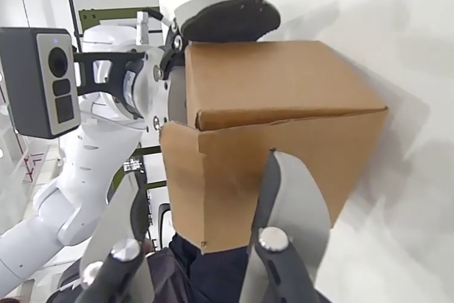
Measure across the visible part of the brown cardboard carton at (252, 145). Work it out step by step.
Physical span ~ 9.9 cm
Edges: (162, 148), (375, 143)
Span in the image = sqrt((375 - 162)**2 + (148 - 143)**2) = 213 px
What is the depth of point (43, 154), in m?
6.781
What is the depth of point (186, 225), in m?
0.146
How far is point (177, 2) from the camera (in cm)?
42.9
